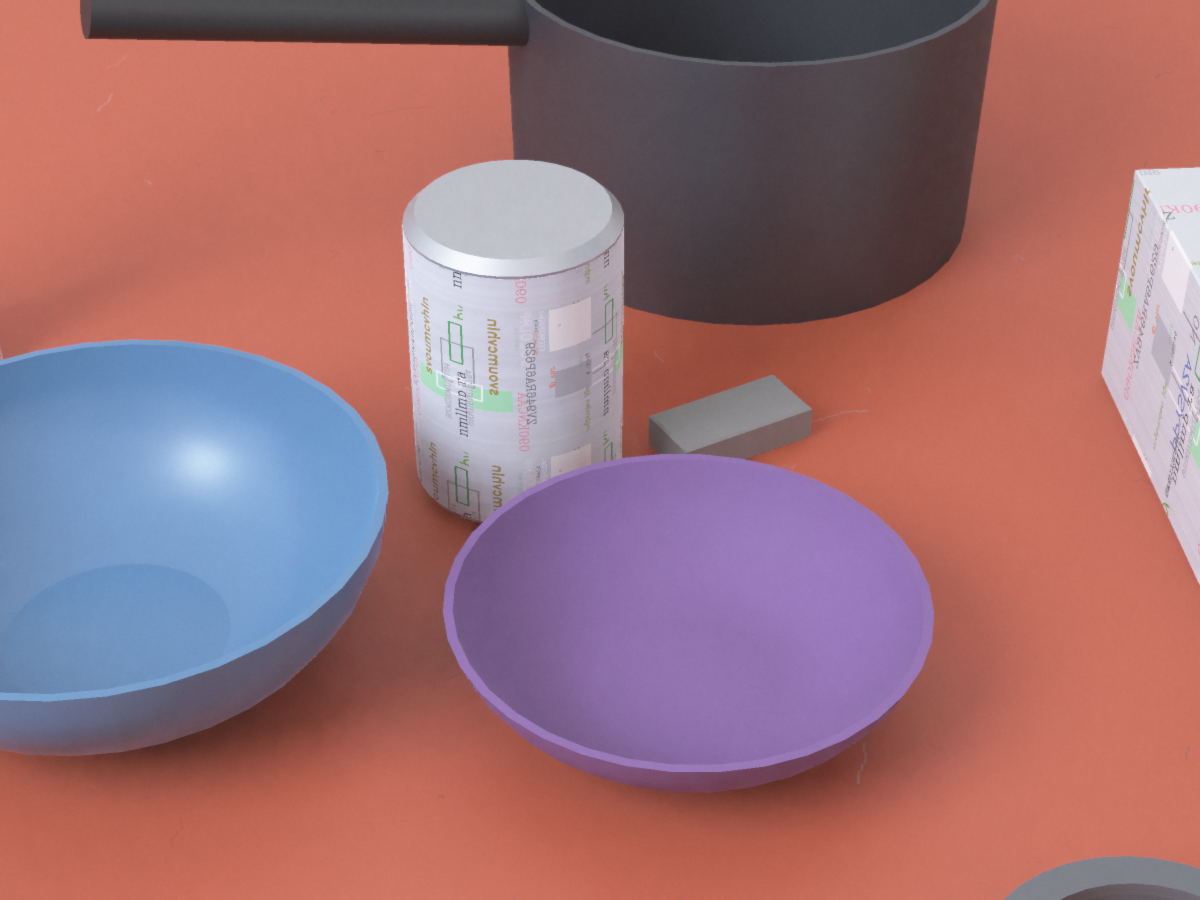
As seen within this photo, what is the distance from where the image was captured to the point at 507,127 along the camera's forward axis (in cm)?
100.7

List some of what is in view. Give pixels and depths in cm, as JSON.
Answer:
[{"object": "block", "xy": [733, 422], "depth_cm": 79.5}]

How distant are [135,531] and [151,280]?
175 mm

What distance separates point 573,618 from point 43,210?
360 mm

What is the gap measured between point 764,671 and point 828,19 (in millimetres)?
396

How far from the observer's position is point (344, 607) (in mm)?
658

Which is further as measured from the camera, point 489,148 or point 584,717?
point 489,148

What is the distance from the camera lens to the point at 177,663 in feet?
2.312

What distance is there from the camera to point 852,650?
698 millimetres

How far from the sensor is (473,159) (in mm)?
982

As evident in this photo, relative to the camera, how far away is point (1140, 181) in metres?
0.787

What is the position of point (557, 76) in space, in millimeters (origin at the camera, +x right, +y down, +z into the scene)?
(-16, -144, 847)

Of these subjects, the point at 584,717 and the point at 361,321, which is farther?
the point at 361,321

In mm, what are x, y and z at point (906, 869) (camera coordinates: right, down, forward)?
(89, 122, 639)

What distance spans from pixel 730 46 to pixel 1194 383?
0.347m

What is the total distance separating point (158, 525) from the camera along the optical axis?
75.6 cm

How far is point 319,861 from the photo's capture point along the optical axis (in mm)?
641
